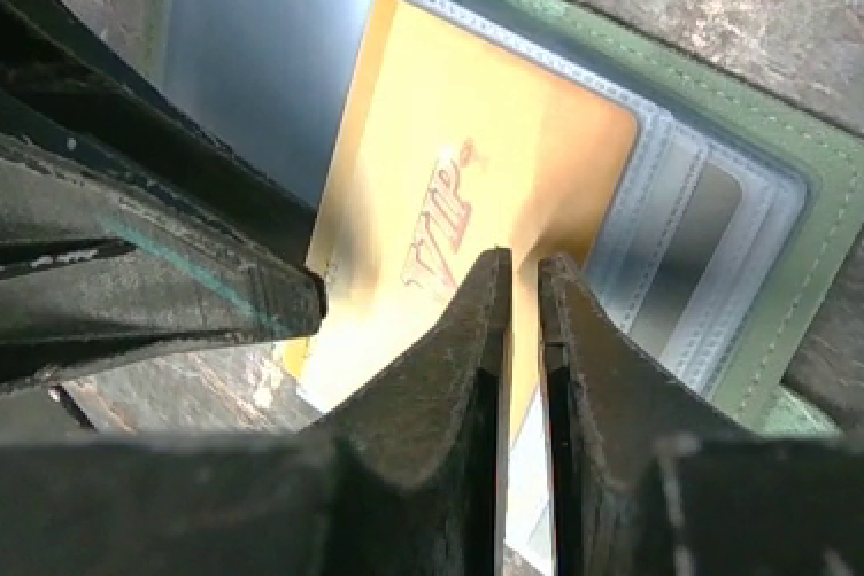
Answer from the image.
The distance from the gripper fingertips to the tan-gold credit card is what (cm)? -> Something like 2.4 centimetres.
